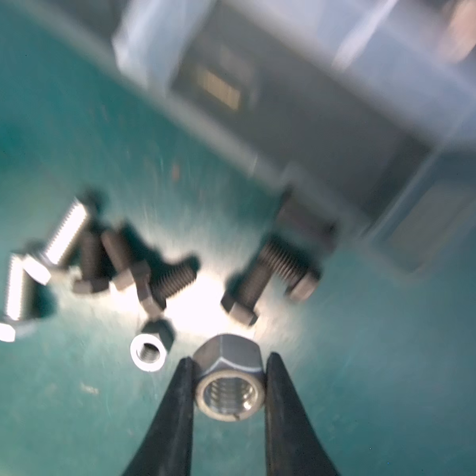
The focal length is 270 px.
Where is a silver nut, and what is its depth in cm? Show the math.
Position in the image: (230, 390)
Opposite edges: (226, 334), (232, 421)
Size in pixels = √((232 - 226)² + (421 - 334)²) = 87 px
Physical size ≈ 2.8 cm
Distance = focal length · physical size / size in pixels = 270 · 2.8 / 87 = 8.7 cm
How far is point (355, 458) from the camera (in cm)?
18.4
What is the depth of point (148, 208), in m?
0.169
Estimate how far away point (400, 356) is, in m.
0.168
